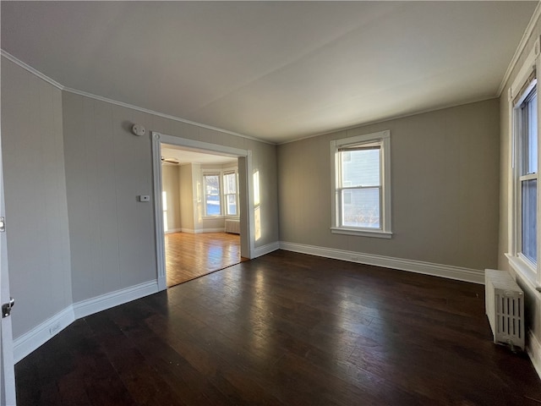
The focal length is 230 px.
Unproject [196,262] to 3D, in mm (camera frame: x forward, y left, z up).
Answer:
(4539, 1453, -1171)

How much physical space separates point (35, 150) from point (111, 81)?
948 millimetres

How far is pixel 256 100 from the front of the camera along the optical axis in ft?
9.38

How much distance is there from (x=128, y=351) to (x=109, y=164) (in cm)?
203

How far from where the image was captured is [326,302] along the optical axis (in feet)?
8.96

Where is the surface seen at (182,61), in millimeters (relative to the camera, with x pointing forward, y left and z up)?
(1999, 764, 1225)

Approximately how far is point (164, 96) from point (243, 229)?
111 inches

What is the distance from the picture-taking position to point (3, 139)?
184 cm

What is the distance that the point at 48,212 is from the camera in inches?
87.1

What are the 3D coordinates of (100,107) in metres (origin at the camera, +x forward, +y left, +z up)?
(2.69, 1.98, 1.11)

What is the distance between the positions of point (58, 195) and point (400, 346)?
3.50m

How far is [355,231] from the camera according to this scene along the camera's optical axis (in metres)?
4.21

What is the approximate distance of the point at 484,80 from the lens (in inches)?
99.5

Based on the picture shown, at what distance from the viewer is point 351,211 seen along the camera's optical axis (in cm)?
435

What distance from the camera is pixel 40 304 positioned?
2100 mm

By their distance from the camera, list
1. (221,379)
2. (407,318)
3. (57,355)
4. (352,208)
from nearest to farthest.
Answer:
(221,379), (57,355), (407,318), (352,208)

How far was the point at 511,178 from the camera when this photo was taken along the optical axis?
7.36 feet

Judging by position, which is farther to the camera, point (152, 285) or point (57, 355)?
point (152, 285)

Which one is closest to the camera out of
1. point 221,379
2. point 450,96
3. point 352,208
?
point 221,379

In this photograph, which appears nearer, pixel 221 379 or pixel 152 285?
pixel 221 379

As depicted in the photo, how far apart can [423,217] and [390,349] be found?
2337 mm

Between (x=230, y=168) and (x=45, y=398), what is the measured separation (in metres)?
7.06
